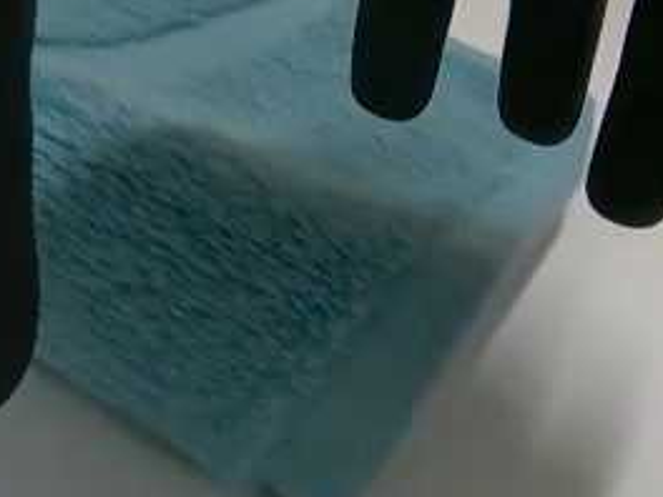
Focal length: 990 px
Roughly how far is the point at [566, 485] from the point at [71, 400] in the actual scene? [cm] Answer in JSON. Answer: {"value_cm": 9.5}
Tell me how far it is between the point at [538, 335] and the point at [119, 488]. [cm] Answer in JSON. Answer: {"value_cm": 11.6}
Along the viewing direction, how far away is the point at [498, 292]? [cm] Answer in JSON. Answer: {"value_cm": 22.7}
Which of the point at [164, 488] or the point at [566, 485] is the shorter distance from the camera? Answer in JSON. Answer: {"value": "point at [164, 488]"}
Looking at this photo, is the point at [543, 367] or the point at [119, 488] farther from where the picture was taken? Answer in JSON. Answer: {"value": "point at [543, 367]"}
